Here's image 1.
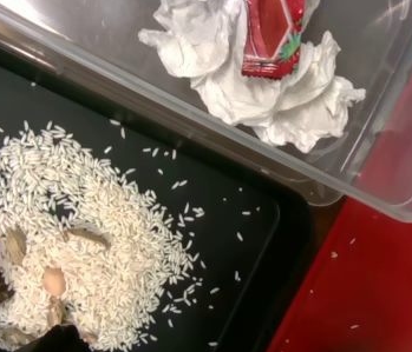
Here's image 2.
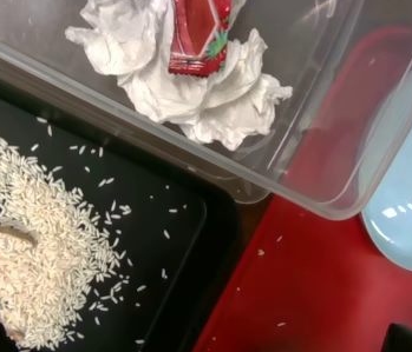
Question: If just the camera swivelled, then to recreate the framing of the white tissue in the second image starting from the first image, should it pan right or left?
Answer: right

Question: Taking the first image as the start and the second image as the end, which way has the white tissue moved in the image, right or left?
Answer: left

